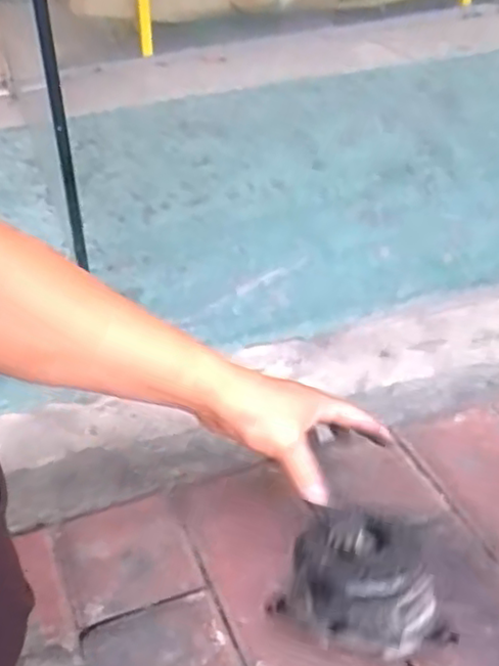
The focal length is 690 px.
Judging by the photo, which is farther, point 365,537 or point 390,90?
point 390,90

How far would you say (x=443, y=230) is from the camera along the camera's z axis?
977 mm

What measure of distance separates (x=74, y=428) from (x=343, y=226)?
1.512ft

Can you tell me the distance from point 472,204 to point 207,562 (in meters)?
0.675

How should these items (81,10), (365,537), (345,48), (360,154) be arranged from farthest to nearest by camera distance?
(345,48) → (81,10) → (360,154) → (365,537)

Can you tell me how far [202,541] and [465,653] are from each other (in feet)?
0.725

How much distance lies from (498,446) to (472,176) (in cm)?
48.7

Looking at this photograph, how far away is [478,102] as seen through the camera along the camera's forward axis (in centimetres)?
121.7

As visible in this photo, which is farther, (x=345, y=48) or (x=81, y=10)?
(x=345, y=48)

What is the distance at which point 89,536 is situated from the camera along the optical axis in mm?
608

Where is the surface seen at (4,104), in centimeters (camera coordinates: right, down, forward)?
(-41.5, -38.5, 112.2)

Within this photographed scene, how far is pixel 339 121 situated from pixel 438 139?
15.3 cm

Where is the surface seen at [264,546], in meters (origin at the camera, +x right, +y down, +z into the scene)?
(0.011, 0.189, 0.611)

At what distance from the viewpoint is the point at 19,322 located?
1.372ft

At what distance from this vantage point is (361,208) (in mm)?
987

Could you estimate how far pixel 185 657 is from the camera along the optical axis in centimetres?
52.9

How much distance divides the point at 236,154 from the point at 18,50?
0.644 metres

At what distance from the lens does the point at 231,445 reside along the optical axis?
2.286 ft

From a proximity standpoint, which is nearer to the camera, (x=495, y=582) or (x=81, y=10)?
(x=495, y=582)

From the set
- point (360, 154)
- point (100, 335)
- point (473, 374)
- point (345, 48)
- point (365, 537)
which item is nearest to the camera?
point (100, 335)

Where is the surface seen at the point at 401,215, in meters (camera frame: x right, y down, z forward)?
(0.202, -0.160, 0.986)

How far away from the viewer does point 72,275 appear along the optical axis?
1.466 feet

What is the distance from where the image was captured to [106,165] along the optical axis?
98.9 cm
